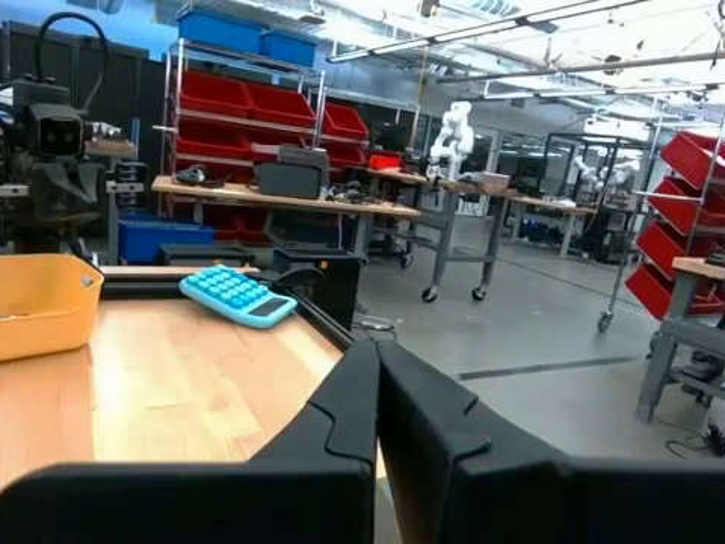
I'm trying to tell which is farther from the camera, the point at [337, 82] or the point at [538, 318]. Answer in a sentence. Out of the point at [337, 82] and the point at [538, 318], the one further from the camera is the point at [337, 82].
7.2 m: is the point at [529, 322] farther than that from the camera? no
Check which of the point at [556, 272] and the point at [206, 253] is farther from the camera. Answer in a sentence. Of the point at [556, 272] and the point at [206, 253], the more remote from the camera is the point at [556, 272].
